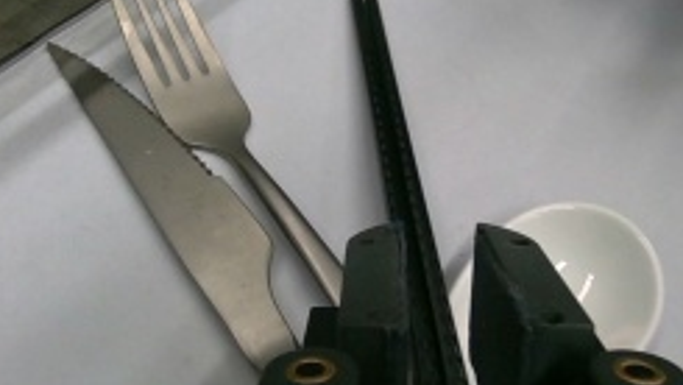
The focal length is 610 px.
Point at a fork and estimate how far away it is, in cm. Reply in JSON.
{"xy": [190, 85], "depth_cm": 17.5}
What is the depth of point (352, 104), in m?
0.186
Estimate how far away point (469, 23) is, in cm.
21.7
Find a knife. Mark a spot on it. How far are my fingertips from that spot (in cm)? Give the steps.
Where the fingertips would meet: pixel (436, 276), depth ≈ 11.4 cm
Knife: pixel (213, 232), depth ≈ 14.8 cm
Forward = object depth - fingertip depth = 14.8 - 11.4 = 3.4 cm
Right of the fingertips ≈ -5.2 cm
Down from the fingertips ≈ -0.8 cm
Distance = sqrt(forward^2 + right^2 + down^2) = sqrt(3.4^2 + (-5.2)^2 + (-0.8)^2) = 6.3 cm
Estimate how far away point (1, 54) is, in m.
0.167
